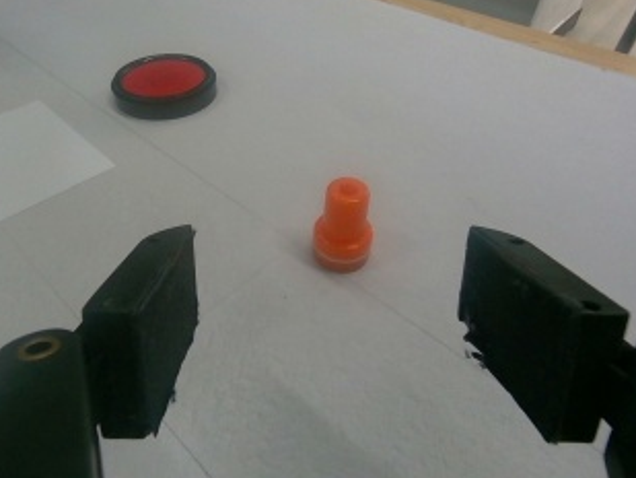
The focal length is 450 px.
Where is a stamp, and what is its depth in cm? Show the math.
Pixel: (342, 223)
Endpoints: (343, 178), (343, 272)
Size in the image = 272 - 178 = 94 px
Actual size ≈ 4.2 cm
Depth = focal length · actual size / size in the image = 450 · 4.2 / 94 = 20.1 cm
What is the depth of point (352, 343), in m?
0.176
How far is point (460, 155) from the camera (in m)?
0.264
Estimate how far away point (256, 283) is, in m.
0.196
